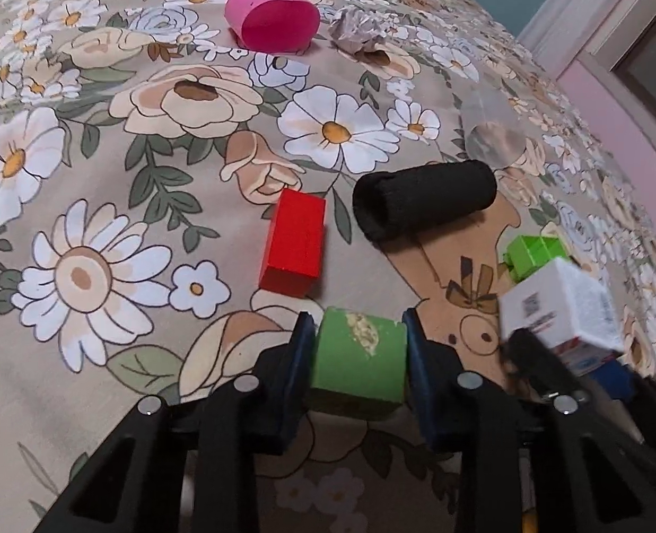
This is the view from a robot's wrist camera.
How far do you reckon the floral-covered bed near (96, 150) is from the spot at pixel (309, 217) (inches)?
Roughly 4.6 in
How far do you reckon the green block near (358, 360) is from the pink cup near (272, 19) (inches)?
Roughly 9.1 in
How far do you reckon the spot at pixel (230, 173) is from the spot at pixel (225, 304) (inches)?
Roughly 2.6 in
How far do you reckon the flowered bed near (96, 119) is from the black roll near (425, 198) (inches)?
Roughly 7.1 in
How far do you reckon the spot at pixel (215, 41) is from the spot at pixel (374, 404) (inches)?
Roughly 10.2 in
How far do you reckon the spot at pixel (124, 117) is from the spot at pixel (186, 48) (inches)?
Roughly 3.5 in
